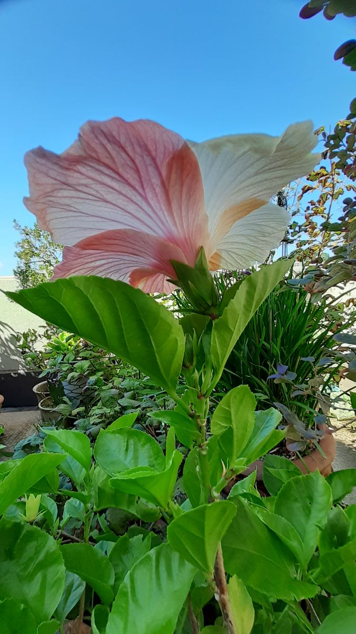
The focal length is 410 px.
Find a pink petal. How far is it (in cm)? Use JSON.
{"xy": [120, 185], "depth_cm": 19.7}
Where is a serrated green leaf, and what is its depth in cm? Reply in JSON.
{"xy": [113, 321], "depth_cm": 16.1}
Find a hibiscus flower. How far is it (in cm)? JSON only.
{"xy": [163, 199], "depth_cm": 19.9}
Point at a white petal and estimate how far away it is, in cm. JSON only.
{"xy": [251, 171], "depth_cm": 19.3}
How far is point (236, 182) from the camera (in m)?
0.198
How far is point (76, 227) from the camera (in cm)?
21.1
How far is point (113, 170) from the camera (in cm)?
19.2
